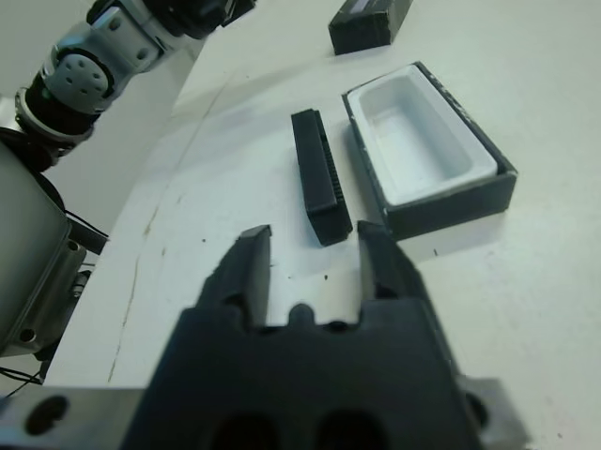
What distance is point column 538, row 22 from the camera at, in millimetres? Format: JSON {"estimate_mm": 184}
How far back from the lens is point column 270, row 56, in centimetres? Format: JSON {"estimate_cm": 32.3}
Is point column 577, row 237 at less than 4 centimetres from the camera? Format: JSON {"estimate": false}
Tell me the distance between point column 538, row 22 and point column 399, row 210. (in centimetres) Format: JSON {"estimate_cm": 19.8}
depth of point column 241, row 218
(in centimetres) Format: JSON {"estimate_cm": 17.7}
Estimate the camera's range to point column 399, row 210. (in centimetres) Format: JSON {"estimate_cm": 11.2}
